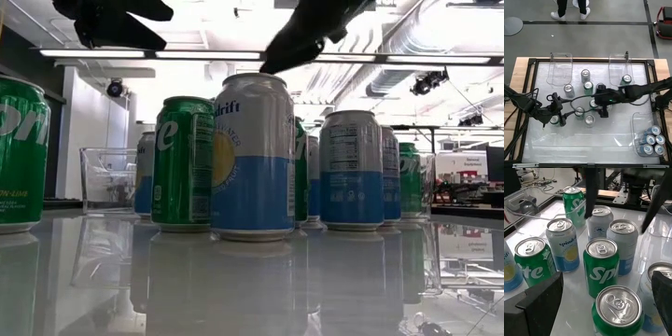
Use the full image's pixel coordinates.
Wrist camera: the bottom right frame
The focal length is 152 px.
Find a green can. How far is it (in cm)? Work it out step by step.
Pixel: (618, 307)
Edges: (591, 310), (641, 310)
Apparent span = 641 − 591 = 50 px
Real span ≈ 6.0 cm
Depth = focal length × real span / apparent span = 152 × 6.0 / 50 = 18.2 cm
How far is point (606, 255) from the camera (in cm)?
24.9
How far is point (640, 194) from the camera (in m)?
0.589
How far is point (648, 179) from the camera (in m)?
0.206
